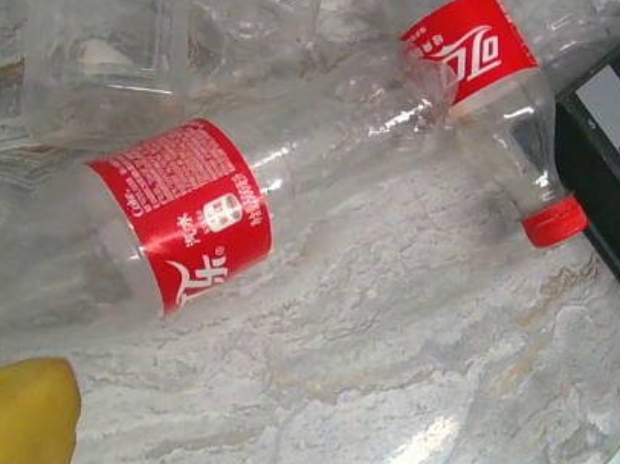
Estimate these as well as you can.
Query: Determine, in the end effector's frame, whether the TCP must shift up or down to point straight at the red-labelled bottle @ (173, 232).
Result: Down
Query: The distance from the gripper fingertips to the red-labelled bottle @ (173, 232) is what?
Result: Approximately 4.6 inches
